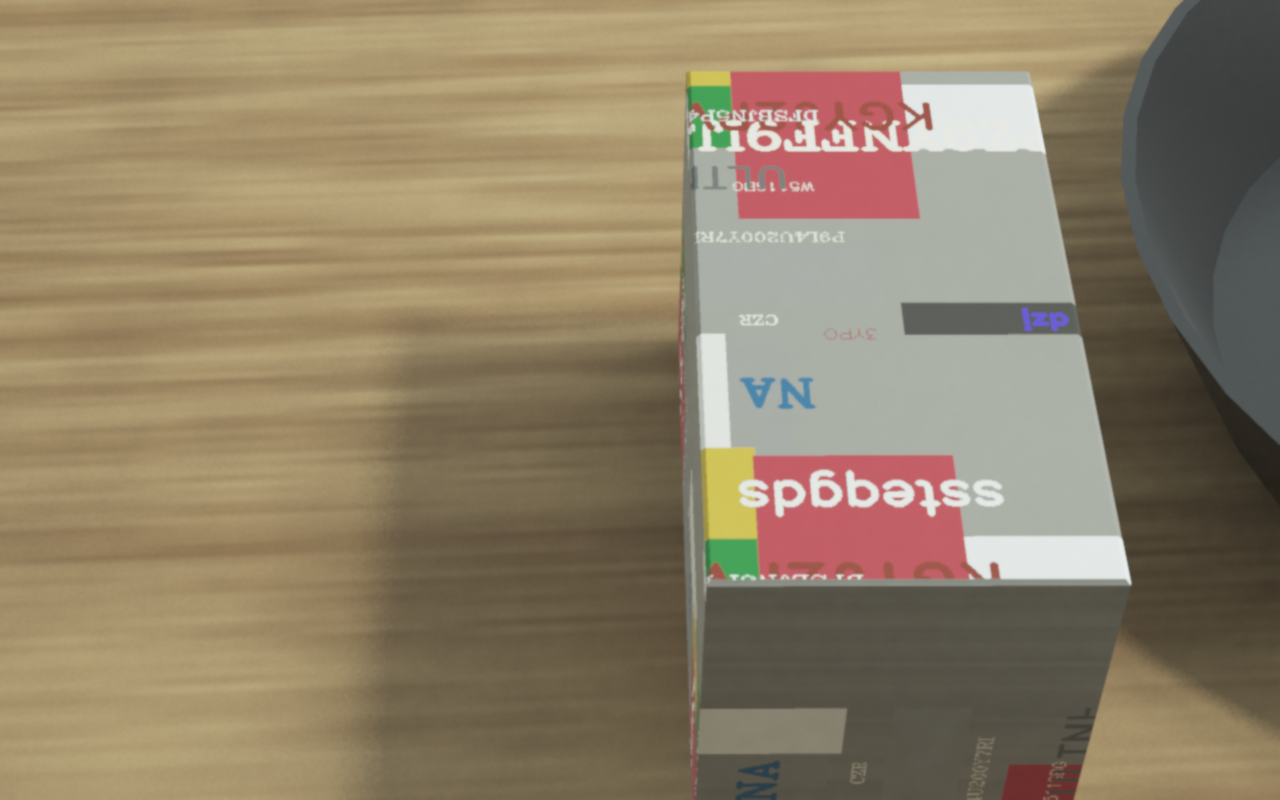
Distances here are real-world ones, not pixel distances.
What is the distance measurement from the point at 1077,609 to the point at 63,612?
0.204m

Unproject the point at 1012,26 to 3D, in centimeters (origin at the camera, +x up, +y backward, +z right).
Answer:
(9.6, -58.7, 9.5)

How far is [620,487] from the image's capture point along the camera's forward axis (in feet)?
1.575

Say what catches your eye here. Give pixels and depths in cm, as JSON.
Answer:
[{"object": "box", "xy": [886, 445], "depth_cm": 38.6}]

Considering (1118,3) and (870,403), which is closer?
(870,403)

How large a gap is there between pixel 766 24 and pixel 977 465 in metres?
0.232

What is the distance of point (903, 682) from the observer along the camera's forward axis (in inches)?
15.17

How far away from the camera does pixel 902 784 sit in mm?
408

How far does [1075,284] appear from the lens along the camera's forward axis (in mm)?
523

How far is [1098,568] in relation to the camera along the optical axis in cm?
36.8

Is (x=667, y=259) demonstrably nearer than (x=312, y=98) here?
Yes

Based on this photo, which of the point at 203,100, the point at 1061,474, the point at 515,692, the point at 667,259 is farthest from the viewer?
the point at 203,100

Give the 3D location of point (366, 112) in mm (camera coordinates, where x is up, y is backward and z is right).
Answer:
(70, -562, -67)

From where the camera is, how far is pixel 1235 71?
1.748 ft

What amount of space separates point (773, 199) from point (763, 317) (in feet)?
0.102

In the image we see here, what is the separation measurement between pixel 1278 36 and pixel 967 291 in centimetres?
17.3

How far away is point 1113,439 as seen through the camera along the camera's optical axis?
0.491 meters

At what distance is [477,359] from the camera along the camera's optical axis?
0.505 m
